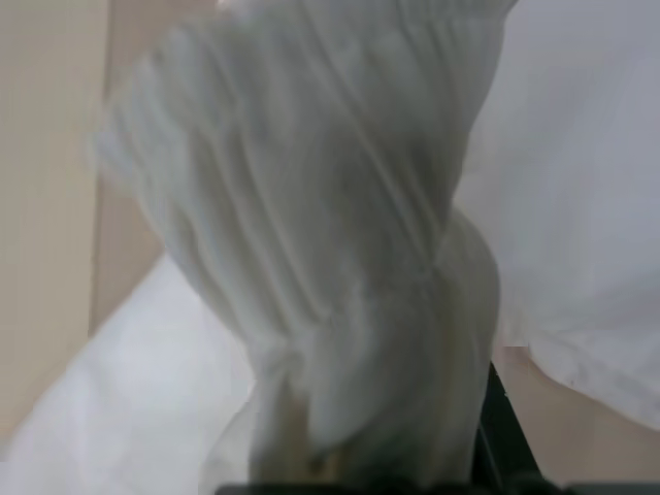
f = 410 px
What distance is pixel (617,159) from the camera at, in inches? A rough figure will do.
6 inches
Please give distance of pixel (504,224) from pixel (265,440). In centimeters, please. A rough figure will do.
10 centimeters
